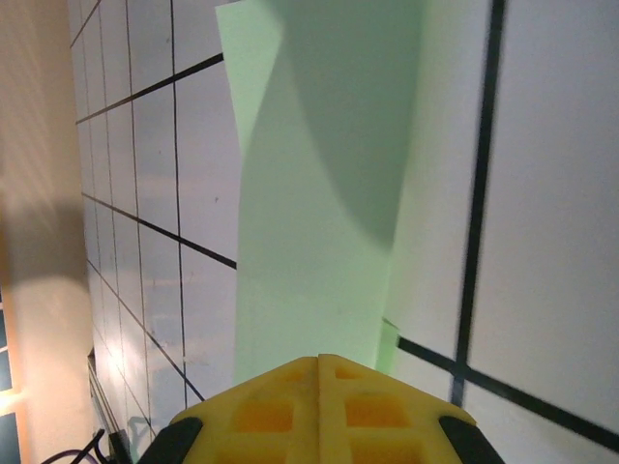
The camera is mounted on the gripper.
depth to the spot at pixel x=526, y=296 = 83mm
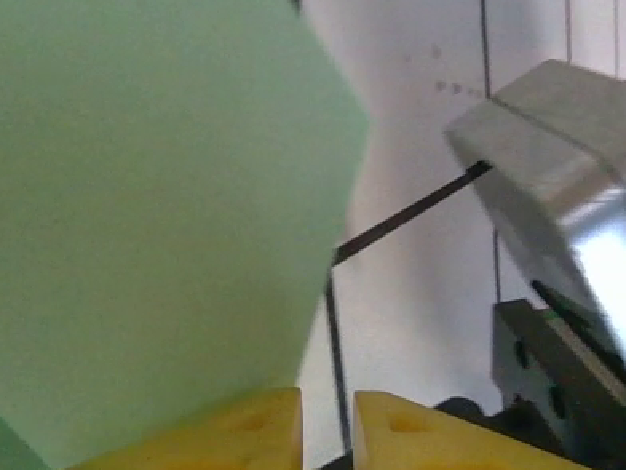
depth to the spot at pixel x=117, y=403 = 102mm
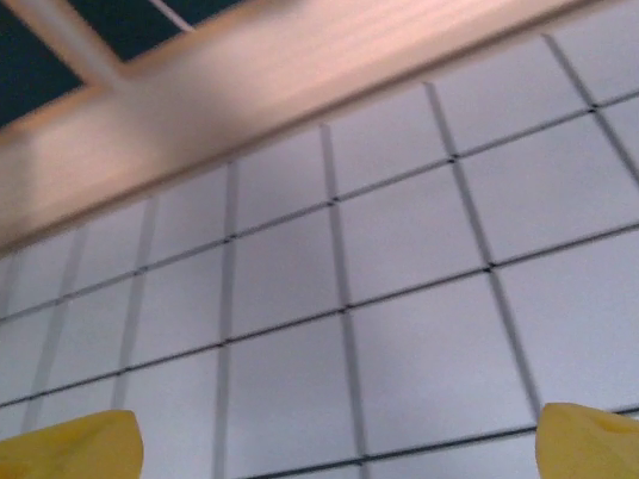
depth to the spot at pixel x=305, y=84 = 455mm
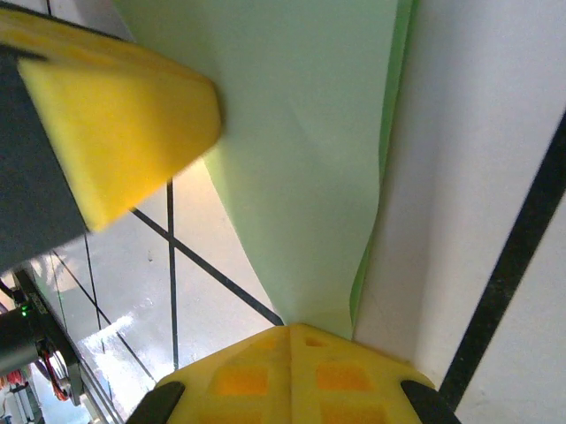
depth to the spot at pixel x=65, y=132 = 64mm
